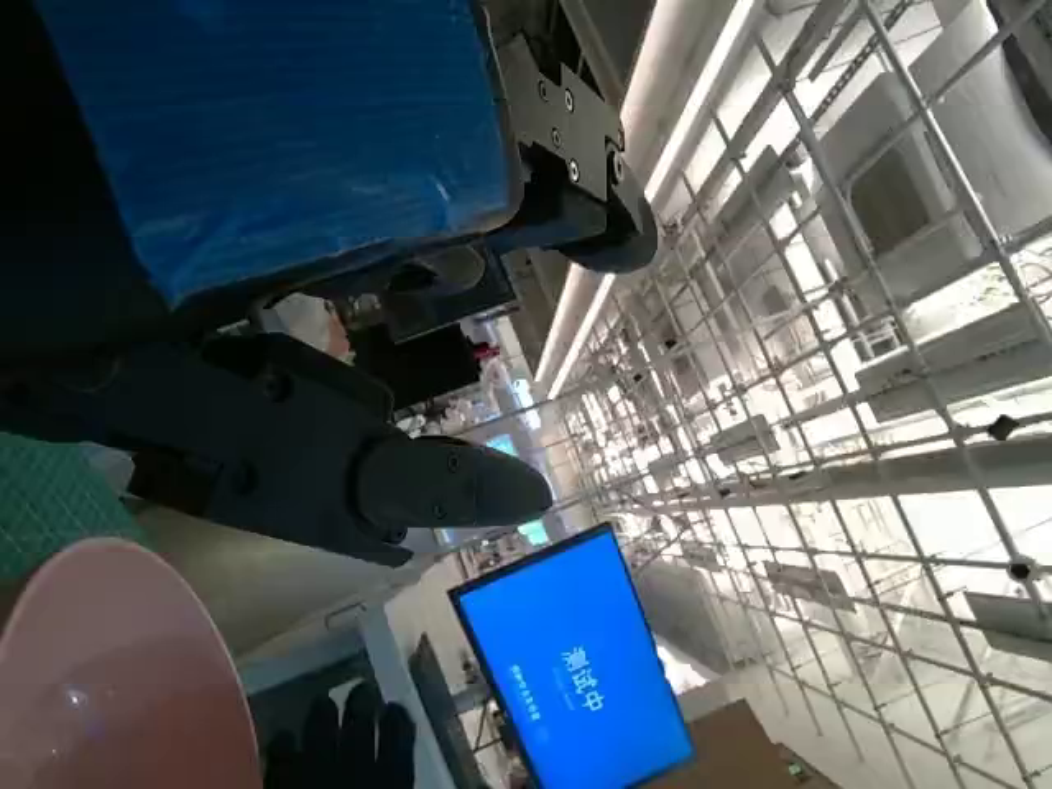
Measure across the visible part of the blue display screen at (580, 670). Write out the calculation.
True size ≈ 30.9 cm
Edges: (500, 706), (652, 639)
Size in pixels = √((652 − 500)² + (706 − 639)²) = 166 px
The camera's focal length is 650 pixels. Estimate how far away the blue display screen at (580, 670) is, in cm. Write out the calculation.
Distance from the camera = focal length × true size ÷ size in pixels = 650 × 30.9 ÷ 166 = 121.0 cm
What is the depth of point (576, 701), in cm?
118.0
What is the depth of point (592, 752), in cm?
118.5
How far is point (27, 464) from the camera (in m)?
0.391
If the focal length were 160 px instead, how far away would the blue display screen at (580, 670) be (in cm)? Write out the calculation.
Distance from the camera = focal length × true size ÷ size in pixels = 160 × 30.9 ÷ 166 = 29.8 cm
